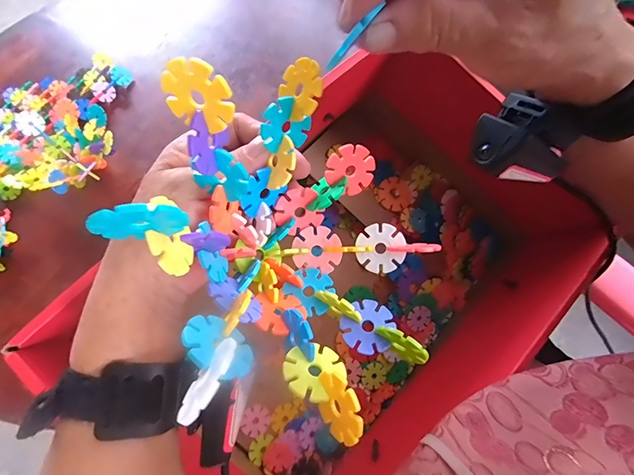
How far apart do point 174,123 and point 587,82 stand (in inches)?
20.33

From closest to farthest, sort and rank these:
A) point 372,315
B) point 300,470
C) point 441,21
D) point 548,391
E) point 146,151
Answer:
point 441,21, point 372,315, point 548,391, point 300,470, point 146,151

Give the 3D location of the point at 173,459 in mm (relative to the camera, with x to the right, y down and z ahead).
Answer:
(-80, 124, 199)

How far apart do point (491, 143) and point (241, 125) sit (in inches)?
5.88

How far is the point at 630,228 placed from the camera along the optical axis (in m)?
0.273

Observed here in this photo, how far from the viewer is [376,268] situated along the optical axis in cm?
22.8

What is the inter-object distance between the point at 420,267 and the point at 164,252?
35.3 centimetres

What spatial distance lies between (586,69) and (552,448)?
0.701ft

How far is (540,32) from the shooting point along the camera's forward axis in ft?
0.434

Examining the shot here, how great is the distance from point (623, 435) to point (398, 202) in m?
0.294

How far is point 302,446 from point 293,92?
359mm

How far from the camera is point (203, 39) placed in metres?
0.614

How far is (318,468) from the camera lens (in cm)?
38.2

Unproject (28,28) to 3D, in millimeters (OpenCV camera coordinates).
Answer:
(-524, -382, 650)

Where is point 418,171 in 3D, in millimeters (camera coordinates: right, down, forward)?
(131, -85, 459)

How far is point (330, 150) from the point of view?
43.7 cm

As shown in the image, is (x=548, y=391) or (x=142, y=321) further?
(x=548, y=391)

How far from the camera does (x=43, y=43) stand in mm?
633

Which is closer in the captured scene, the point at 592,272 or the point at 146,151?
the point at 592,272

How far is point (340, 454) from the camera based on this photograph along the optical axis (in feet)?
1.271

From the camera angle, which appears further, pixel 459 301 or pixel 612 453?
pixel 459 301

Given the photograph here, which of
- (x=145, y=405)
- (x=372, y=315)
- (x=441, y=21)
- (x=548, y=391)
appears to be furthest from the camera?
(x=548, y=391)

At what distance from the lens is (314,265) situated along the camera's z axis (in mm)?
230
